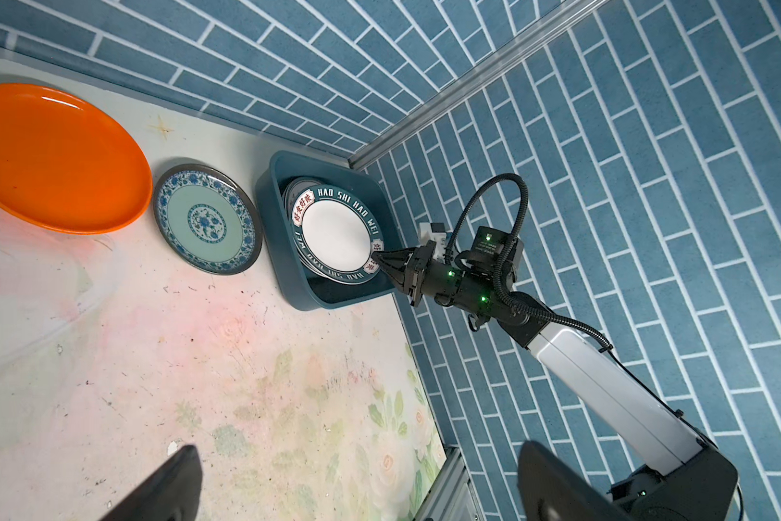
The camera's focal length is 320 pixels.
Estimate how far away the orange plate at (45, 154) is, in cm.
32.7
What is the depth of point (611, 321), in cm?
60.5
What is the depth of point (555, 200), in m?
0.64
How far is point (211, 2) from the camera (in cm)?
36.9
